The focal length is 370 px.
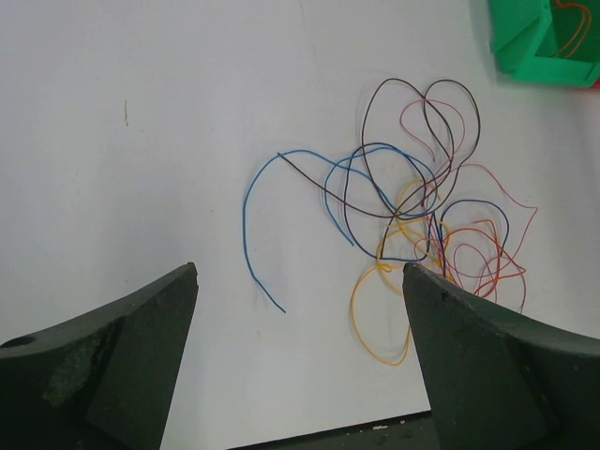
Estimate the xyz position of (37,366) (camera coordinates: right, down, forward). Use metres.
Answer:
(-0.044, 0.023, 0.060)

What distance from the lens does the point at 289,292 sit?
0.36 meters

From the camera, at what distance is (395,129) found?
418 millimetres

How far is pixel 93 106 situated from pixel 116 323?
32.9cm

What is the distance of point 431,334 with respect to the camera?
0.12 meters

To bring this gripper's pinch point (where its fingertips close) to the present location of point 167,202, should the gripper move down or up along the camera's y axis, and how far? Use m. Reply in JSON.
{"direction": "up", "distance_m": 0.041}

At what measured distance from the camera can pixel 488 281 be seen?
1.359 feet

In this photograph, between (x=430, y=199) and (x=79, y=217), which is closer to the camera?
(x=79, y=217)

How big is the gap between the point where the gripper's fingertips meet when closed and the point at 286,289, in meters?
0.21

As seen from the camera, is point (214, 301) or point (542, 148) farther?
point (542, 148)

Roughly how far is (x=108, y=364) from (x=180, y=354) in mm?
49

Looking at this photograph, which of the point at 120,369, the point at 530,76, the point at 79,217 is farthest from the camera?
the point at 530,76

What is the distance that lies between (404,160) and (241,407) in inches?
12.03

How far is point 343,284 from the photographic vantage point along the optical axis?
37.4cm

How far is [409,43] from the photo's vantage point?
0.44 meters

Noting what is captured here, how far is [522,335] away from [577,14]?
0.60 metres

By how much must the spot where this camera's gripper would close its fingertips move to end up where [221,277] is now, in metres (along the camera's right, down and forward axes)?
(-0.075, 0.029, 0.197)

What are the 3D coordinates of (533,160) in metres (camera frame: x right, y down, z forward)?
(0.292, -0.085, 0.460)

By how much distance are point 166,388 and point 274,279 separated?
243 millimetres

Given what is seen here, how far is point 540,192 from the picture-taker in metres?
0.45

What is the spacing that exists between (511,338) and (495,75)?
0.49 metres

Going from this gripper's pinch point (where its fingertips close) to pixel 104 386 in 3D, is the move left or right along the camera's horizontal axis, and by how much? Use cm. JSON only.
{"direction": "left", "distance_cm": 4.2}

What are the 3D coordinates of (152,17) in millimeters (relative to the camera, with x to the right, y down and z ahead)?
(-154, -215, 370)

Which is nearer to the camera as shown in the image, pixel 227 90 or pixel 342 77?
pixel 227 90

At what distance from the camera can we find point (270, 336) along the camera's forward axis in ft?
1.14

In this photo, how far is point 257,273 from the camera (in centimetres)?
35.5

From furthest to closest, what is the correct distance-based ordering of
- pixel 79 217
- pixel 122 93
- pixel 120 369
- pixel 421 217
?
1. pixel 421 217
2. pixel 122 93
3. pixel 79 217
4. pixel 120 369
